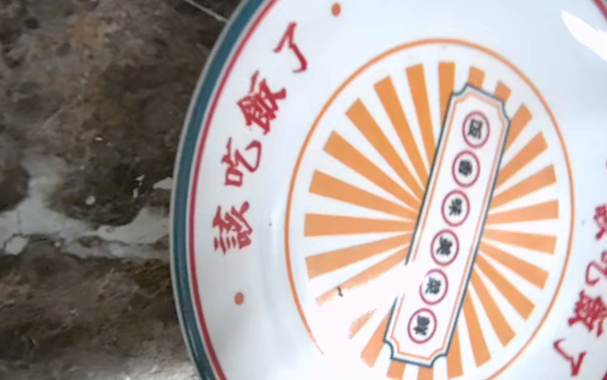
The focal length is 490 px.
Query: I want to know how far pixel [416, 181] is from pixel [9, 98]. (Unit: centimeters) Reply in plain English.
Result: distance from pixel [416, 181] to pixel [9, 98] is roughly 12.0 centimeters
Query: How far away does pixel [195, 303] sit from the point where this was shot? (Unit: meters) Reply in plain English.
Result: From the viewpoint of this photo, pixel [195, 303] is 0.125 meters away.
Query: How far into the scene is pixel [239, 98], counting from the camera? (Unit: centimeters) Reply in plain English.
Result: Measured from the camera, pixel [239, 98] is 13.0 centimeters away.
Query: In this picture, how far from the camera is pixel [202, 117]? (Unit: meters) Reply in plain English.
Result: Pixel [202, 117] sits 0.125 meters from the camera.
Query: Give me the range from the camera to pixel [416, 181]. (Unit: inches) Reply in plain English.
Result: Pixel [416, 181] has a depth from the camera of 6.3 inches.
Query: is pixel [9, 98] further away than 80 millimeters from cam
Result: yes
